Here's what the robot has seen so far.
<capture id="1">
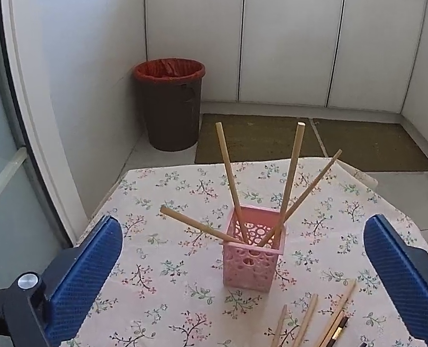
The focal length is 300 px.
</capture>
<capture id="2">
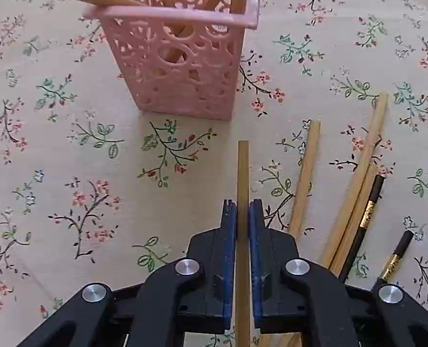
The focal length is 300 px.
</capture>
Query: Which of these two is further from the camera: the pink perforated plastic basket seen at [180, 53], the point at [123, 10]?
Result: pink perforated plastic basket seen at [180, 53]
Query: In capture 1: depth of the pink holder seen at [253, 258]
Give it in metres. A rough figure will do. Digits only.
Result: 0.36
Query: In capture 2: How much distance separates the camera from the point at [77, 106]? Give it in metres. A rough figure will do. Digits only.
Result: 0.21
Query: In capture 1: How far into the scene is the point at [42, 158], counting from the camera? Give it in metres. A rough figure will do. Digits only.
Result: 0.38
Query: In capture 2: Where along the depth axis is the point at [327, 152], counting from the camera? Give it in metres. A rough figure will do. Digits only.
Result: 0.20
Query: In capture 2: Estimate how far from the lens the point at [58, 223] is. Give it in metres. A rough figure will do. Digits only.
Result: 0.19
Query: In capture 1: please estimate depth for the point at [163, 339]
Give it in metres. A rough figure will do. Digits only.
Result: 0.34
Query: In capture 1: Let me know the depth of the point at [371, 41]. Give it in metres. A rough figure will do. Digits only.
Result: 1.04
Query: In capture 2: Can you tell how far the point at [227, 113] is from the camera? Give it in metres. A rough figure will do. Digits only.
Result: 0.19
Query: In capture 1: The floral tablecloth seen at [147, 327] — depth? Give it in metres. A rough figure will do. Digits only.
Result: 0.36
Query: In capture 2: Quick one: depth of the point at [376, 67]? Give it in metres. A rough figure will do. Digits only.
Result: 0.22
